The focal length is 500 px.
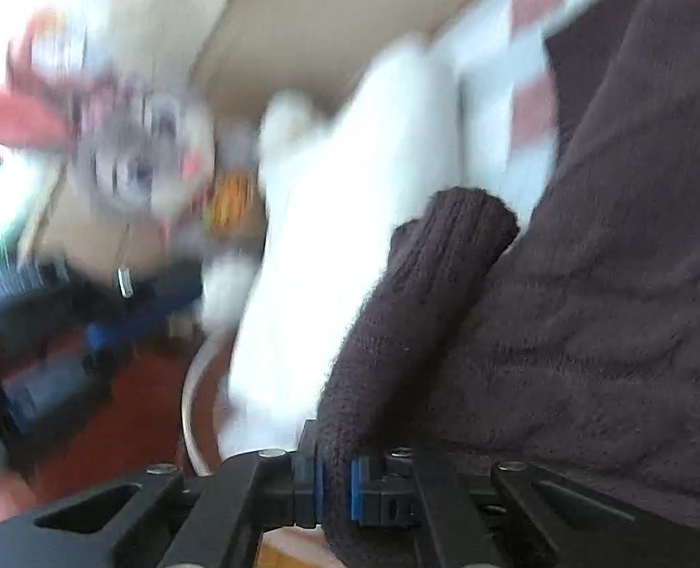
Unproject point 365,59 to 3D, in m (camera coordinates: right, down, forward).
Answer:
(0.022, -0.294, 0.623)

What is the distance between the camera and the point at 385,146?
1.374 feet

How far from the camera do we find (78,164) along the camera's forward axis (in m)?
0.561

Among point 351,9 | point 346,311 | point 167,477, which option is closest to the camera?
point 167,477

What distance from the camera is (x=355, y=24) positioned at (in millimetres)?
573

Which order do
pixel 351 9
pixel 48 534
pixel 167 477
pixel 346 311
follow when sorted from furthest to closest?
pixel 351 9, pixel 346 311, pixel 167 477, pixel 48 534

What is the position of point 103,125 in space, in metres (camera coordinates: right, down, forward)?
(-0.289, -0.192, 0.536)

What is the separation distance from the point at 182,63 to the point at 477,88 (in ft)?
1.466

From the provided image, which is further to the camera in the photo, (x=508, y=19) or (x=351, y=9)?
(x=351, y=9)

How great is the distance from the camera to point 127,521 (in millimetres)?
66

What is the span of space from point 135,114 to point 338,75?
275 mm

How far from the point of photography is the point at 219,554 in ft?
0.196

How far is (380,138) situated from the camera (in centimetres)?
42.6

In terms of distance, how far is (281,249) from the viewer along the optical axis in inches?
19.69

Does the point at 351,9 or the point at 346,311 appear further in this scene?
the point at 351,9

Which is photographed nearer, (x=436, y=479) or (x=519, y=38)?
(x=436, y=479)

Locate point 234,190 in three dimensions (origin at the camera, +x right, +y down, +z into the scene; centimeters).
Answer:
(-14.6, -12.1, 63.3)

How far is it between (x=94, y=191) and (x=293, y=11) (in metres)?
0.341

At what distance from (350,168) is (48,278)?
30.5 centimetres

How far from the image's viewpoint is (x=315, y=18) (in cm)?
57.3

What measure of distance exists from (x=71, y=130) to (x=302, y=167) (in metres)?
0.276

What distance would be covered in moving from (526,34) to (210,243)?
0.465m

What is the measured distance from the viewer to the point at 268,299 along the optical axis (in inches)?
19.20
